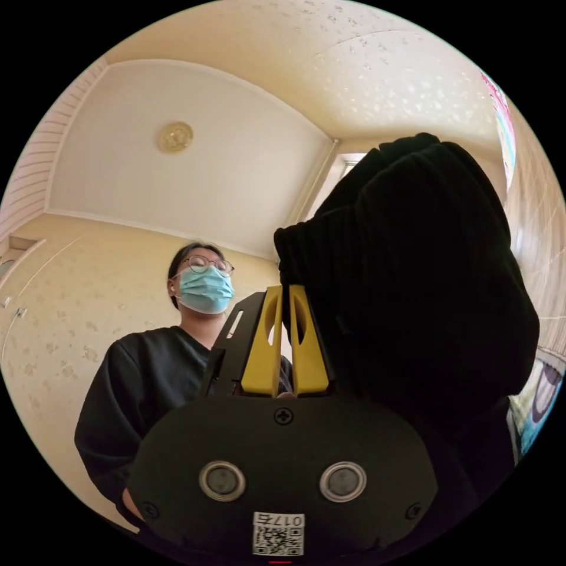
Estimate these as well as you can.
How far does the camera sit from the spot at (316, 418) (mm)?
42 mm.
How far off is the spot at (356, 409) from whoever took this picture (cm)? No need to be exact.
4 cm.
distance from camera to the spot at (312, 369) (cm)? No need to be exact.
6 cm.
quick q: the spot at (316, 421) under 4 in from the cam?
Yes.
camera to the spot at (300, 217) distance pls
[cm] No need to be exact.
264 cm.
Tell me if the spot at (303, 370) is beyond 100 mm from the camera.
No.
